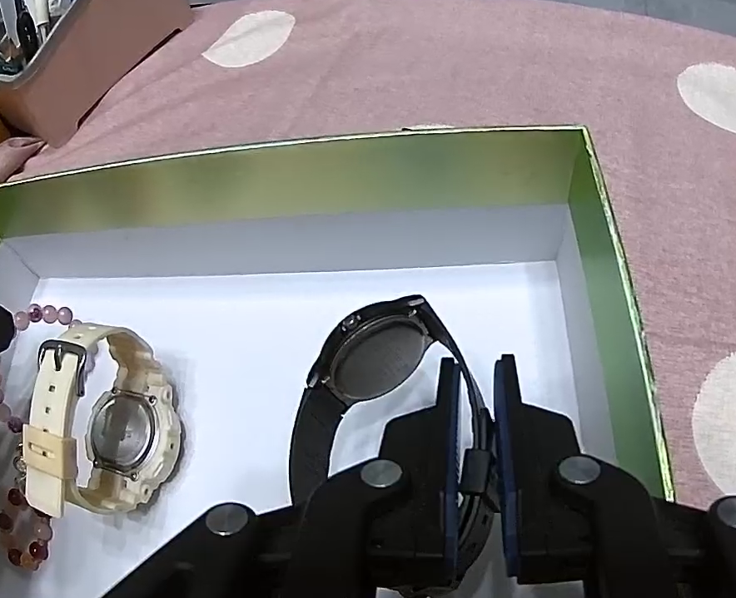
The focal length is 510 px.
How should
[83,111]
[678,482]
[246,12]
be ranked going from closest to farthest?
[678,482]
[83,111]
[246,12]

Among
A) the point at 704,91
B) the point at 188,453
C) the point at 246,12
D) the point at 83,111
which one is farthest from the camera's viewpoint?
the point at 246,12

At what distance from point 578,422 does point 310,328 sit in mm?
106

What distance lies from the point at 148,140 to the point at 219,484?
8.45 inches

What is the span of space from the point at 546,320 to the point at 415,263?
0.056m

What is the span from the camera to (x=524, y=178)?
0.514ft

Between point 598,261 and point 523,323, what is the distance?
0.193 ft

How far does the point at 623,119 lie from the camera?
0.234 m

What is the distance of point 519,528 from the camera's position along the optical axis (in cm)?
6.8

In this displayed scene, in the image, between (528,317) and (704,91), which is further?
(704,91)

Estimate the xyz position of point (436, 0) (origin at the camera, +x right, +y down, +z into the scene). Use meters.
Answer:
(0.040, -0.204, 0.307)

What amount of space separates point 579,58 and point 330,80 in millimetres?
151

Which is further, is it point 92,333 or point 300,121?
point 300,121

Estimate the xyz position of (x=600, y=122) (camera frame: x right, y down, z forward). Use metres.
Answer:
(0.119, -0.091, 0.235)

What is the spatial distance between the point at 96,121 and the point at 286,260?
0.224 m

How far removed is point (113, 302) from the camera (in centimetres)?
22.7

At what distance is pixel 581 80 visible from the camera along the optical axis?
0.254m

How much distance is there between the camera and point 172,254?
0.210 meters

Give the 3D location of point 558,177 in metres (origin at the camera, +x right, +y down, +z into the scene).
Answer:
(0.061, -0.039, 0.155)

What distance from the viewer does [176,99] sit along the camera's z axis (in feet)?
1.005

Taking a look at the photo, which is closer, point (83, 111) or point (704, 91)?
point (704, 91)

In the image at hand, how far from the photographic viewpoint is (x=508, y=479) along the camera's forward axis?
7.7cm

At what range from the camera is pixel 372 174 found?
0.162 meters
